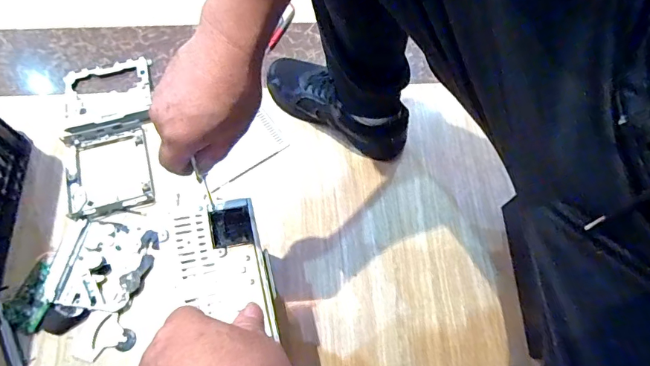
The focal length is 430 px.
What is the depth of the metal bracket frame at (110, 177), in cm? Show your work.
Edges: (66, 179), (151, 165)
Actual size ≈ 13.8 cm
Apparent size = √((151 - 66)² + (179 - 165)²) = 86 px
Distance = focal length × actual size / apparent size = 430 × 13.8 / 86 = 69.0 cm
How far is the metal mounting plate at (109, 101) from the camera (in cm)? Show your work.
Edges: (64, 104), (151, 85)
Actual size ≈ 15.4 cm
Apparent size = √((151 - 64)² + (104 - 85)²) = 89 px
Distance = focal length × actual size / apparent size = 430 × 15.4 / 89 = 74.4 cm
